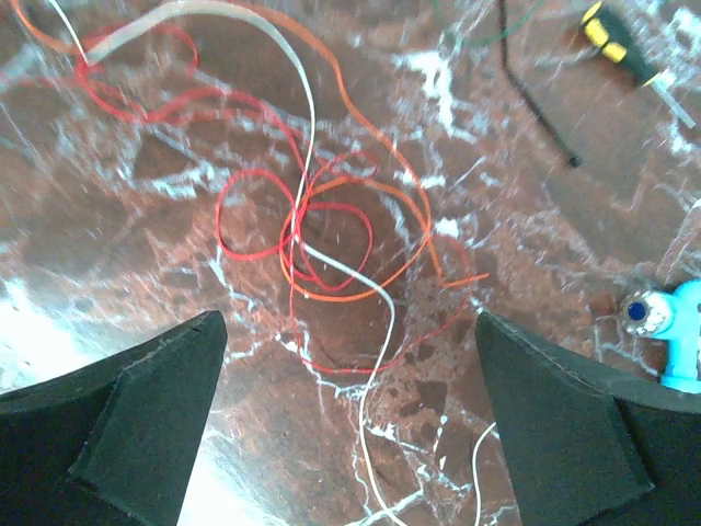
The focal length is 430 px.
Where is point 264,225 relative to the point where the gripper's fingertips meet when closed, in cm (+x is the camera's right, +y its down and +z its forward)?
(-5.9, -4.8, 16.3)

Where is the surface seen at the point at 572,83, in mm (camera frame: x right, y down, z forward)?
(193, -161, 375)

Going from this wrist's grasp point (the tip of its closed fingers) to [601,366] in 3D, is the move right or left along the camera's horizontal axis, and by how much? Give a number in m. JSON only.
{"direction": "right", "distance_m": 0.058}

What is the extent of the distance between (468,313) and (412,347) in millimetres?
53

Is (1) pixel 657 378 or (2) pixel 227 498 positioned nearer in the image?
(2) pixel 227 498

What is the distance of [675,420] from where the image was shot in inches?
2.19

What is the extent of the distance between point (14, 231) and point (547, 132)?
1.341ft

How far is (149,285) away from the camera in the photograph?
0.962ft

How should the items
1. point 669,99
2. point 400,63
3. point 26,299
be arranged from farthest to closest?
point 669,99 > point 400,63 > point 26,299

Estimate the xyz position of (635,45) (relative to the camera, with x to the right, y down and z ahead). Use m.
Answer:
(0.244, -0.191, 0.368)

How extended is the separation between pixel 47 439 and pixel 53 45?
0.33m

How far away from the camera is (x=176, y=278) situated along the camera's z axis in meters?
0.30

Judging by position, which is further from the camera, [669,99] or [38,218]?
[669,99]

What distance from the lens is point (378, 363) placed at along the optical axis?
0.32m

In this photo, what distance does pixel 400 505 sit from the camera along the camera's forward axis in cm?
31.3

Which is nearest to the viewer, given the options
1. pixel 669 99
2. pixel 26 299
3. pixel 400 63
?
pixel 26 299

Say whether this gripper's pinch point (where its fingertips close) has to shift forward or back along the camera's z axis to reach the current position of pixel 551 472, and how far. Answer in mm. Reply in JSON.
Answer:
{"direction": "back", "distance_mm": 58}

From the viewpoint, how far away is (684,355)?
0.35 meters

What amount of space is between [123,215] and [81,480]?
260 mm

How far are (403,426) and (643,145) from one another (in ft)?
1.07

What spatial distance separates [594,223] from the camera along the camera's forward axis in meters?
0.37

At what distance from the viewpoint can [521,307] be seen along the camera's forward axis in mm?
346

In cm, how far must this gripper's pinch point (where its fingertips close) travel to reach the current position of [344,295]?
17.0

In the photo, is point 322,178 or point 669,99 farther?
point 669,99

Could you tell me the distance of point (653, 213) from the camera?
0.38m

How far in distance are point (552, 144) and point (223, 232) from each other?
0.28 m

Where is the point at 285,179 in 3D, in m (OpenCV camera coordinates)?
(-0.050, -0.064, 0.318)
